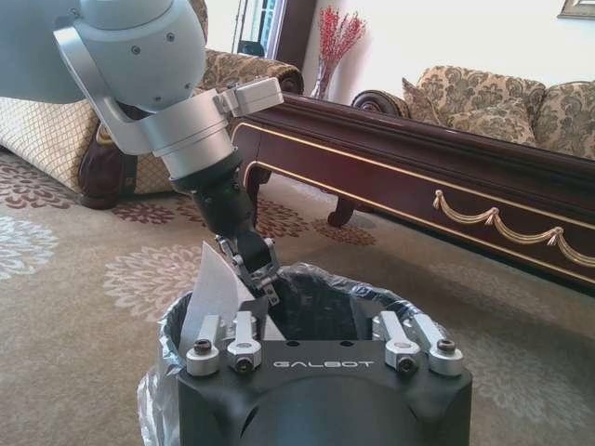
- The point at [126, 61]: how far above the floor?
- 484 millimeters.
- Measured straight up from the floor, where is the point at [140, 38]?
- 501 millimeters.
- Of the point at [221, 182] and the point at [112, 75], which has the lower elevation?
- The point at [221, 182].
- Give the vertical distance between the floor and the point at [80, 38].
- 492 millimeters.
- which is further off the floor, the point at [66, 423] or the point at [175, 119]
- The point at [175, 119].
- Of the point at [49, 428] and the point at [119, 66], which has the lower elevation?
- The point at [49, 428].
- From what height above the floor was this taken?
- 481 millimeters.
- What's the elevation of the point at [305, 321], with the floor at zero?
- 272 millimeters.
